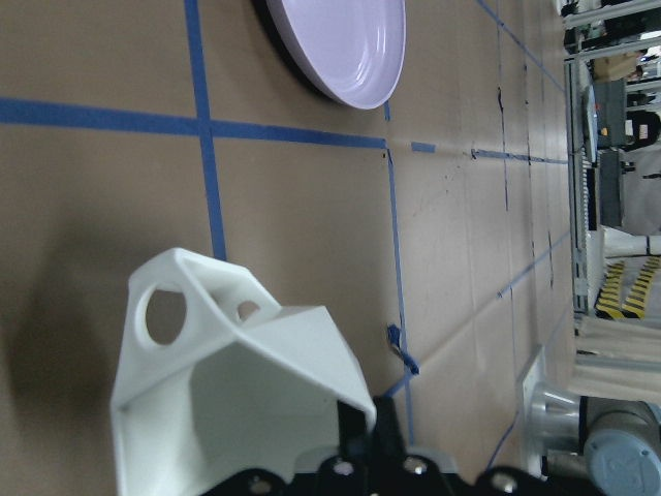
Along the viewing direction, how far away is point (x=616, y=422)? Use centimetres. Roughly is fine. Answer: Looks like 84 cm.
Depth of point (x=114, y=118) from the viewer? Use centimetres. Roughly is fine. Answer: It's roughly 22 cm from the lens.
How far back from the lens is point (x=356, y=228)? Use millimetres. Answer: Depth: 415 mm.
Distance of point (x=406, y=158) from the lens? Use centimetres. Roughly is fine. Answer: 50 cm, roughly.
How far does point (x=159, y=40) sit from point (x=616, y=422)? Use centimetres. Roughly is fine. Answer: 93 cm or so.
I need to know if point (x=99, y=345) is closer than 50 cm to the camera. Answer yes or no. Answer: yes
